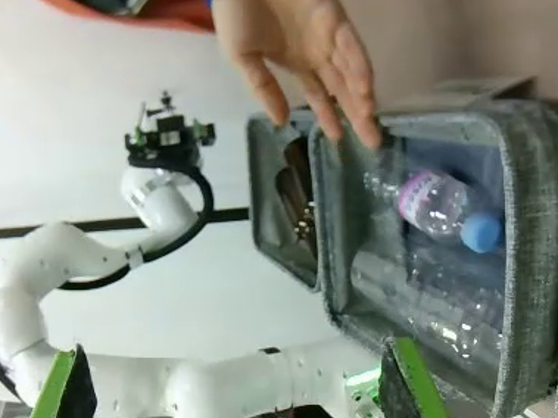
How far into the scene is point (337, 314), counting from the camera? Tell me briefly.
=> 57.7 centimeters, roughly.
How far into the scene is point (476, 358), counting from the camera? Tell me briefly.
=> 44.3 centimeters, roughly.
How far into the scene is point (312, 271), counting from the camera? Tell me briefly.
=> 74.0 centimeters, roughly.
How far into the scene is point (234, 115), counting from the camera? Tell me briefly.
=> 126.2 centimeters, roughly.
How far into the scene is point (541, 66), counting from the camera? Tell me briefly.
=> 36.7 centimeters, roughly.
